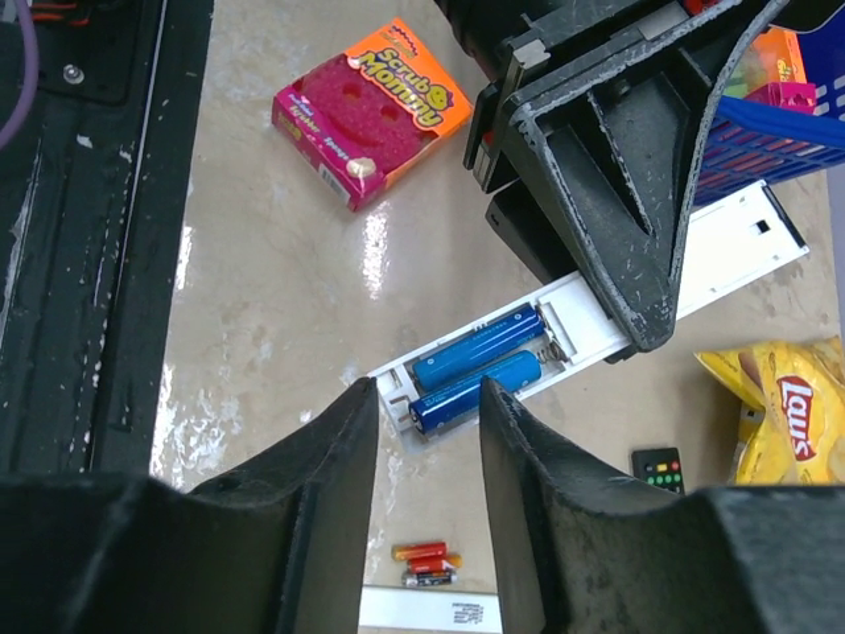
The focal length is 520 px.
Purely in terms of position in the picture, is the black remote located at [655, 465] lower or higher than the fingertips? lower
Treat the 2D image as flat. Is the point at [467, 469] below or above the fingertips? below
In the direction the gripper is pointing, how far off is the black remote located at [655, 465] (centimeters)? 12.4
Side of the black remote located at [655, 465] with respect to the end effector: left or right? right
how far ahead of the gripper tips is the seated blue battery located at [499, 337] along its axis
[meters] 0.019
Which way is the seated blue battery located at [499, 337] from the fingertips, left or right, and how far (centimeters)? 2.2 right
